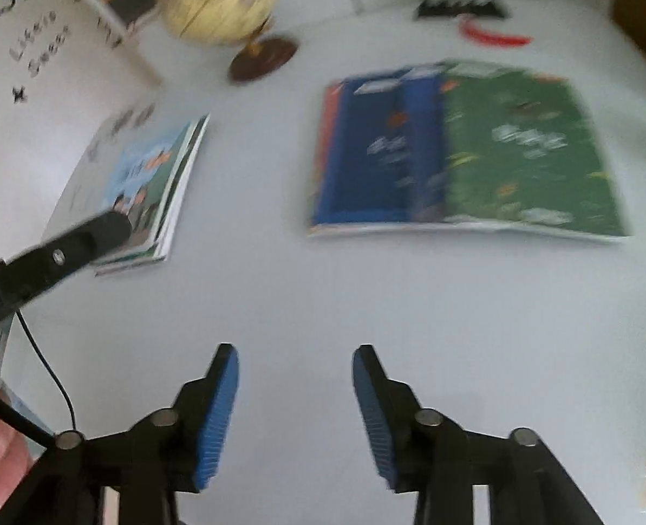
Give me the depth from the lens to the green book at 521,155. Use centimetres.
24.1 centimetres
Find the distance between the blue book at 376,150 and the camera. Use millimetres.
304 millimetres
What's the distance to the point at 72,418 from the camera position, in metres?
0.313 metres
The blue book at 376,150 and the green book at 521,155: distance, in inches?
5.4 inches
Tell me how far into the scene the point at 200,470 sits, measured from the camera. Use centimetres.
6.2 centimetres
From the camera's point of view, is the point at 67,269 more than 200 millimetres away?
no
